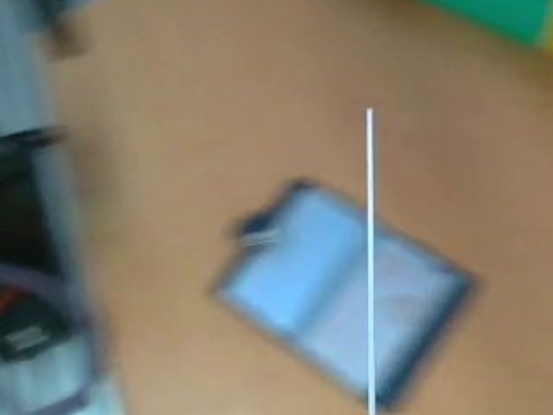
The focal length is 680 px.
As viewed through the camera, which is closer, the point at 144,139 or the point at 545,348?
the point at 545,348

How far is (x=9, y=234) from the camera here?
516mm

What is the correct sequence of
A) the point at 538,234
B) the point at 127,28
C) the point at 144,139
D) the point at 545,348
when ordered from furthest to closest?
1. the point at 127,28
2. the point at 144,139
3. the point at 538,234
4. the point at 545,348

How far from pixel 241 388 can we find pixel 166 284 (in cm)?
10.2

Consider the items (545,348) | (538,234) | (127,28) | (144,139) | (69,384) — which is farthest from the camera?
(127,28)

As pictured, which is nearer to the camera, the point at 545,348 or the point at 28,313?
the point at 545,348

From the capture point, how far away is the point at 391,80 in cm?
52.7

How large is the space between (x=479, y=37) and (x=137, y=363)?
352 millimetres

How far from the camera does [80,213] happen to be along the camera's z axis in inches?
22.50

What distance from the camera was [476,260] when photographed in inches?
17.21

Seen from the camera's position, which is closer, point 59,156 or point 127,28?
point 59,156

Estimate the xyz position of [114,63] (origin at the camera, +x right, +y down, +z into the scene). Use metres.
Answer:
(-0.143, -0.129, 0.640)

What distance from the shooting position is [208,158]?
0.553 meters

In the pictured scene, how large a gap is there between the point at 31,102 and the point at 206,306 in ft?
0.924

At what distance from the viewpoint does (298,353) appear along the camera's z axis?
45.1 centimetres

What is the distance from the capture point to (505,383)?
0.395m

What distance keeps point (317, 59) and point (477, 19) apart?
0.135 metres

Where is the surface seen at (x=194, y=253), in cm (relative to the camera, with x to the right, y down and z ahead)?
(-5.9, 3.4, 51.6)

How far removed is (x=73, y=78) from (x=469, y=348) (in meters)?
0.435

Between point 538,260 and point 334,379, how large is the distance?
15.3 centimetres

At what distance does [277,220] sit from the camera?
0.494 meters

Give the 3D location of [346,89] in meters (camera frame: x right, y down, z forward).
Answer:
(0.056, -0.093, 0.537)

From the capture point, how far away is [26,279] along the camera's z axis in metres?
0.530
